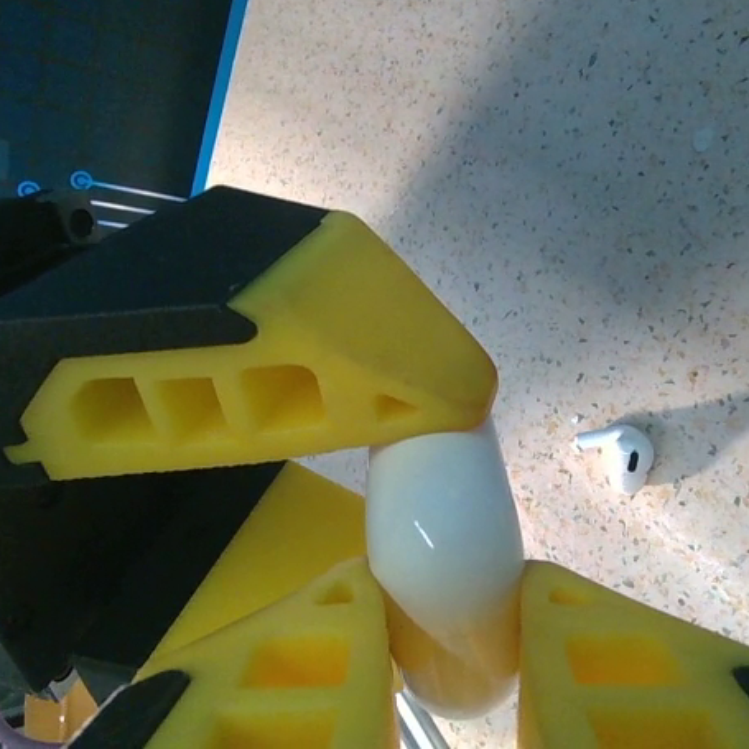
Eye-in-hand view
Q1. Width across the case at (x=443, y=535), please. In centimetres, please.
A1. 1.9 centimetres

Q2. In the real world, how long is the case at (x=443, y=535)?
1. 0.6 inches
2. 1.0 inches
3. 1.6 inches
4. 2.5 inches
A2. 3.

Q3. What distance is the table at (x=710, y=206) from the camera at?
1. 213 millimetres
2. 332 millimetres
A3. 1.

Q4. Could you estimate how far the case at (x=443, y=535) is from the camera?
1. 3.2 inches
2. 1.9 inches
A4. 1.

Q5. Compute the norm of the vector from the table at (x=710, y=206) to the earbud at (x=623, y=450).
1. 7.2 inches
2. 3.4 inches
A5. 2.

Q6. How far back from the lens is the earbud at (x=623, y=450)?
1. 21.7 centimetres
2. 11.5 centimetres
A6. 1.

